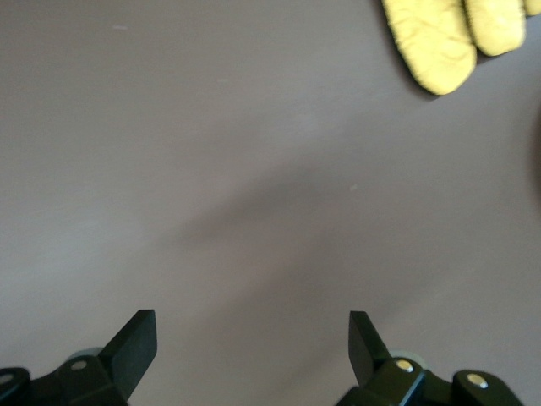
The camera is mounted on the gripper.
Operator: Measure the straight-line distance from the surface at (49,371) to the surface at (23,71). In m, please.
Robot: 0.264 meters
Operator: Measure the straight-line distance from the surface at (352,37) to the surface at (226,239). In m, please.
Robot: 0.260 meters
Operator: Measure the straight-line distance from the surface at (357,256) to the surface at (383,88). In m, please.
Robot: 0.195 meters
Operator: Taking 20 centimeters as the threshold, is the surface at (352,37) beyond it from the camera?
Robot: Yes
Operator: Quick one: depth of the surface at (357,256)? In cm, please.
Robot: 37.3 centimeters
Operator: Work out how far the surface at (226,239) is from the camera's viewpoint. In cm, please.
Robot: 33.1 centimeters
